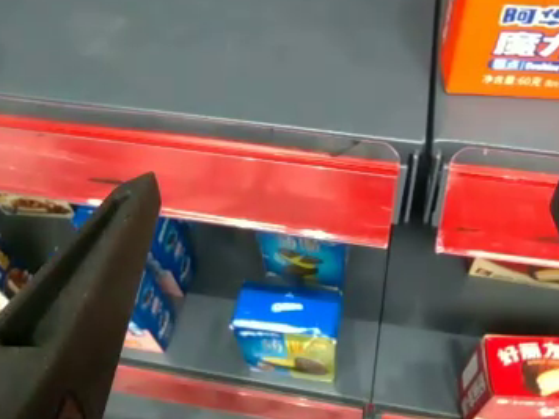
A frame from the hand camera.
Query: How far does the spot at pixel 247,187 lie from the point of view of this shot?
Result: about 23.2 cm
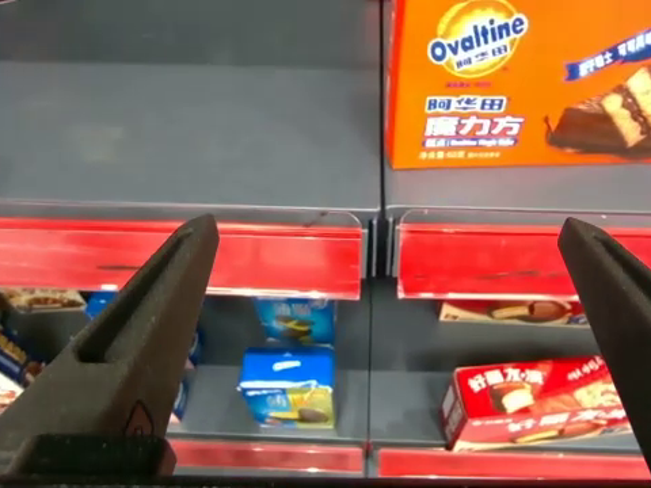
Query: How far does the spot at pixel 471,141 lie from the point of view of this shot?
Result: about 23.3 cm
